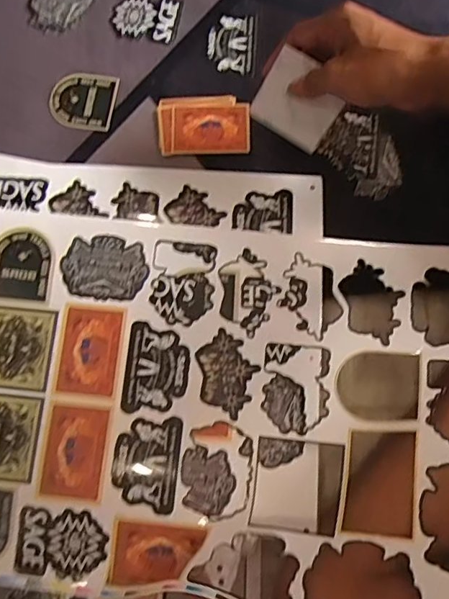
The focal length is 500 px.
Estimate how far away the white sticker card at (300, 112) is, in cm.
44.7
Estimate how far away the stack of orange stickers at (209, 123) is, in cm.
52.8
